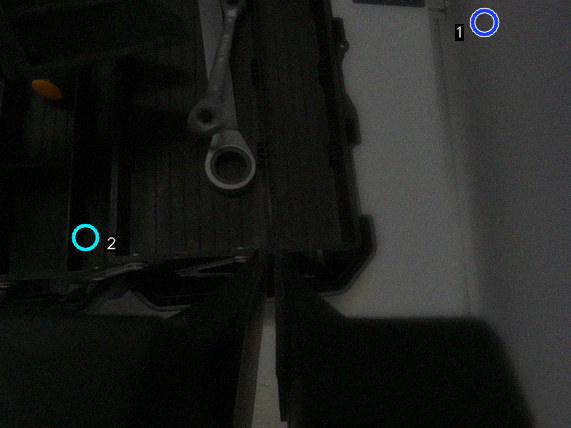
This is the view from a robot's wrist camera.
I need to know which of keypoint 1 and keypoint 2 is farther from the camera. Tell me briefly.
Looking at keypoint 1 and keypoint 2, the one further back is keypoint 1.

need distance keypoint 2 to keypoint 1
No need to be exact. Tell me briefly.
Taking depth into account, keypoint 2 and keypoint 1 are 55 cm apart.

